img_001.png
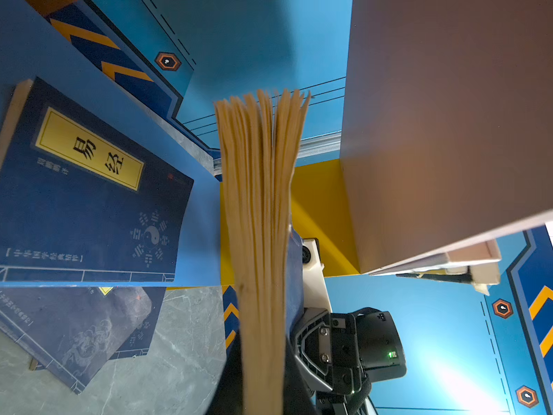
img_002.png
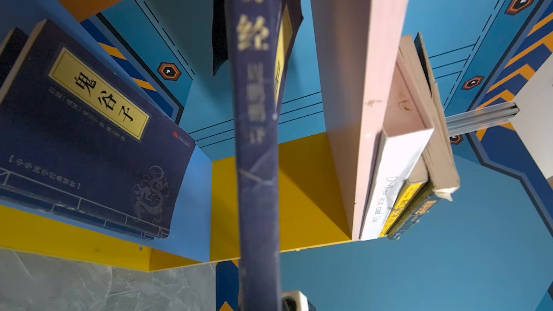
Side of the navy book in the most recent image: left.
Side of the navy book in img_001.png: left.
